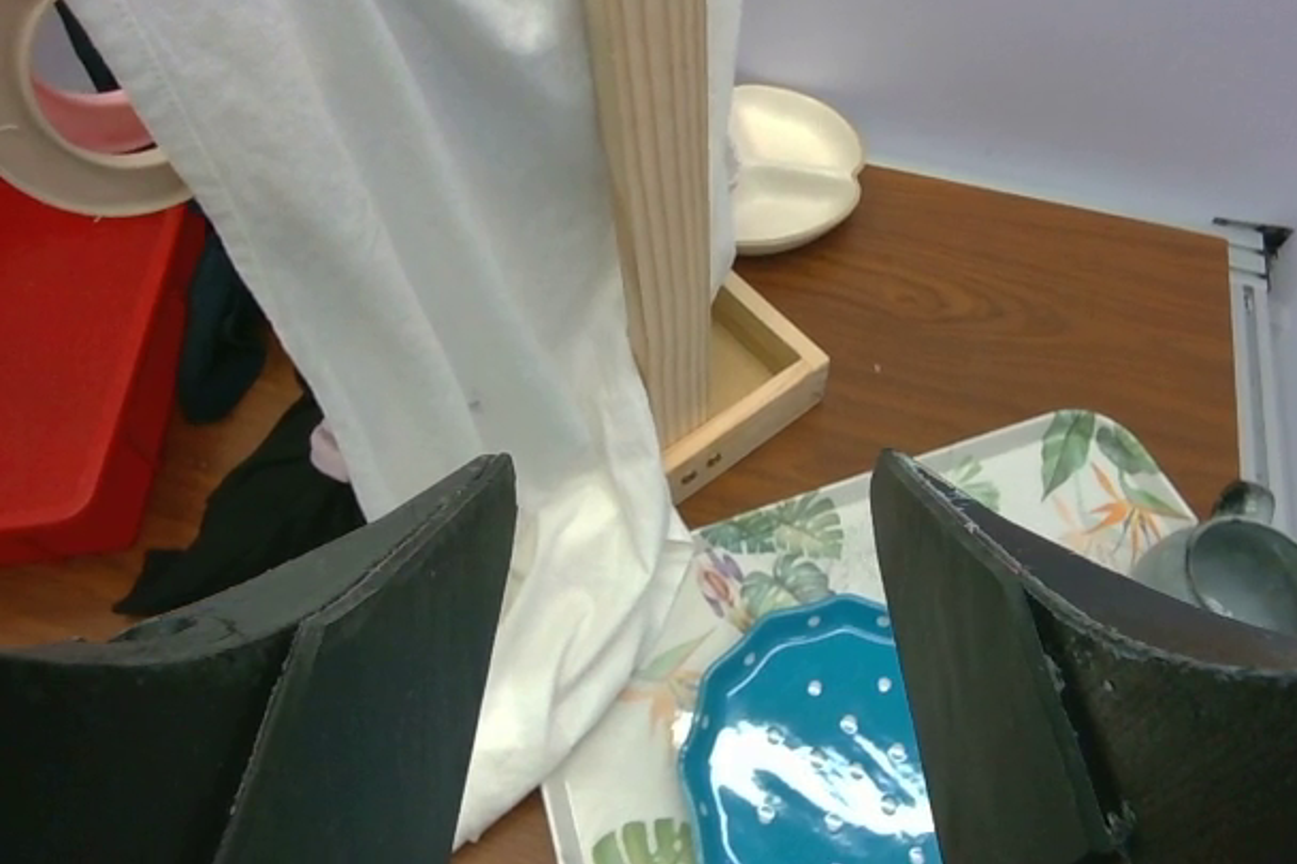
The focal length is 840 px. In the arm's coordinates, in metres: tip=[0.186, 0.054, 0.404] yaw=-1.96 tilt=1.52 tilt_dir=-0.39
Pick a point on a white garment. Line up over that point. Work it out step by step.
White garment: pixel (338, 24)
Going straight down, the gripper lands at: (725, 817)
Gap right in the image: about -0.100 m
Gap up in the image: about 0.145 m
Image right, in the arm's axes = (cos(yaw), sin(yaw)) = (cos(-1.96), sin(-1.96)) = (-0.379, -0.925)
Image up, in the arm's axes = (-sin(yaw), cos(yaw)) = (0.925, -0.379)
Move = gap right * image right + gap up * image up = -0.100 * (-0.379, -0.925) + 0.145 * (0.925, -0.379) = (0.172, 0.038) m
Goal = tip + move = (0.186, 0.054) + (0.172, 0.038) = (0.358, 0.092) m
Length of the move = sqrt(0.172^2 + 0.038^2) = 0.176 m
Already lined up (within 0.02 m)? 0.176 >= 0.02, so no
